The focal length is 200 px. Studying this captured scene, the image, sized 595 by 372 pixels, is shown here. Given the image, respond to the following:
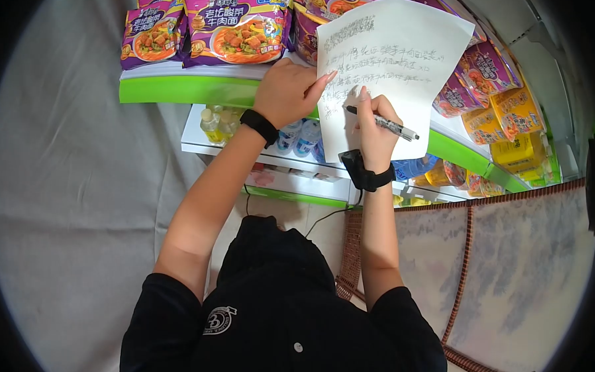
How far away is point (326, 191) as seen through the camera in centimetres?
125.6

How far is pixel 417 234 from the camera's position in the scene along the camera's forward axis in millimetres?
689

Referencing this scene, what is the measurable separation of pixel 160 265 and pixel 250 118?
0.234 m

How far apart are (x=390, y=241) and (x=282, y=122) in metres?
0.272

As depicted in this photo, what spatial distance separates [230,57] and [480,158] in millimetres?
628

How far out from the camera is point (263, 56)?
0.827ft

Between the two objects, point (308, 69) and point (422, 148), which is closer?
point (308, 69)

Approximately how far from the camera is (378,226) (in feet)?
1.048

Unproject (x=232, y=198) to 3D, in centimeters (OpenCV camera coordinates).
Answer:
(-9.0, 1.8, 27.2)

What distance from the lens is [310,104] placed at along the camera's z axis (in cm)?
25.9

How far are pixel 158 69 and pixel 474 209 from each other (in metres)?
0.845

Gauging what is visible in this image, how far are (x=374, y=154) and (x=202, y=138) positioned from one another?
2.131 ft

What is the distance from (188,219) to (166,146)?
1.534 feet

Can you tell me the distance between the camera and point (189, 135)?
2.196ft

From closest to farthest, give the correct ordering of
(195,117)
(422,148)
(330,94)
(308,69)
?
(308,69), (330,94), (422,148), (195,117)

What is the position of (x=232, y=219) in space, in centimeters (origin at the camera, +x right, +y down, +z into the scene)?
(-43.5, 22.7, 130.5)

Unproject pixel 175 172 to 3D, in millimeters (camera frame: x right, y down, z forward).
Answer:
(-440, -49, 641)

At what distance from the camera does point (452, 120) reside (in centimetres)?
34.6

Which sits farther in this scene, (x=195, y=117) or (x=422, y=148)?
(x=195, y=117)

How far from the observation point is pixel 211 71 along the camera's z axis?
0.894ft

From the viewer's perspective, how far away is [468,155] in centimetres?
39.4

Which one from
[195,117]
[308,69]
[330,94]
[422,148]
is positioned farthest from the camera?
[195,117]
